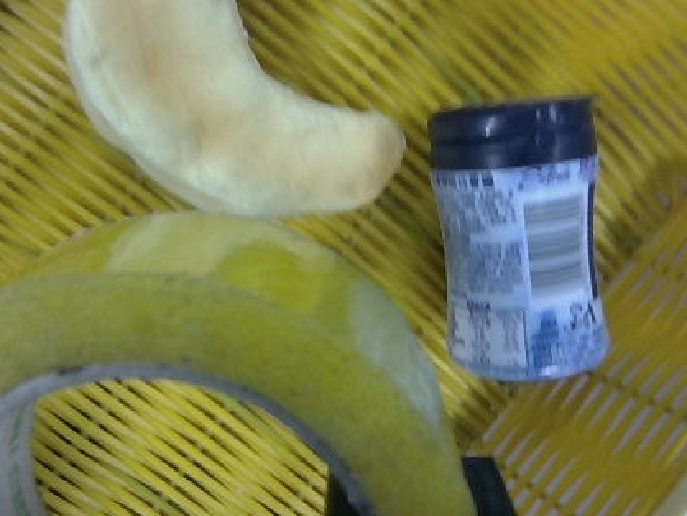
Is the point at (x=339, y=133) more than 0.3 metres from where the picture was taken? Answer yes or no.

No.

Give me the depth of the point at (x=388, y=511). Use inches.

5.0 inches.

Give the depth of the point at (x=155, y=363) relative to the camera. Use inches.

Maybe 4.8 inches.

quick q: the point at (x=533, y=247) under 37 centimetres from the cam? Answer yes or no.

Yes.

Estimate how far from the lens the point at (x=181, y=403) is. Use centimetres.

Looks like 26.4 centimetres.

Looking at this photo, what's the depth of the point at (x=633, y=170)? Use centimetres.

Maybe 25.4 centimetres.

